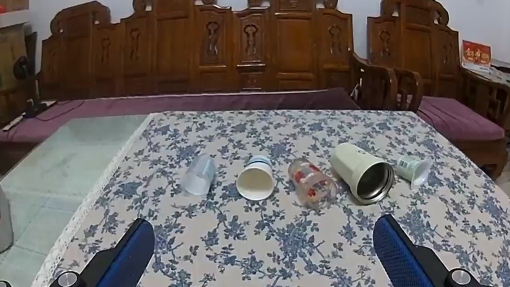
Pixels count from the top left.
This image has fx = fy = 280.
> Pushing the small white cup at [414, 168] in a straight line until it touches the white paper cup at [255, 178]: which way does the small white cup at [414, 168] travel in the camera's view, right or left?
left
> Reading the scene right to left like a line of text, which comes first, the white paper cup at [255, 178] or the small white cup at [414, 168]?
the small white cup
